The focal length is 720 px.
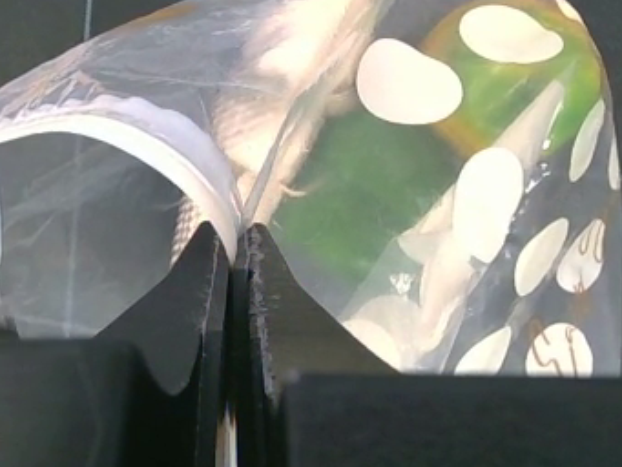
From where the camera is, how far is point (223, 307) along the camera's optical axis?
0.100 meters

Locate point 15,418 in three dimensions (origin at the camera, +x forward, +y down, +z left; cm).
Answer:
(3.2, 0.8, 1.3)

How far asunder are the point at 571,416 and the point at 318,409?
0.012m

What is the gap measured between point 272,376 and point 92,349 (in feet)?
0.131

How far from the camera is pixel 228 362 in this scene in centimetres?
9.8

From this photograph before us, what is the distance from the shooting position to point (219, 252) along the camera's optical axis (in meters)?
0.122

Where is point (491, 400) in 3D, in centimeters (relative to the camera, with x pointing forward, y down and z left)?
(3.5, 0.8, -0.8)

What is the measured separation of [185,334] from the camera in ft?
0.286

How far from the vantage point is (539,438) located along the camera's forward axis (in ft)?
0.113

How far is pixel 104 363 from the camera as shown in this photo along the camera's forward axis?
3.5 cm

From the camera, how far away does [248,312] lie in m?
0.099

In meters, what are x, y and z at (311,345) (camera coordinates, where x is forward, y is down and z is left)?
(0.087, 0.013, 0.000)

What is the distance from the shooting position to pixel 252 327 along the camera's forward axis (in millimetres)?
93

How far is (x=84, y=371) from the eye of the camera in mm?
34
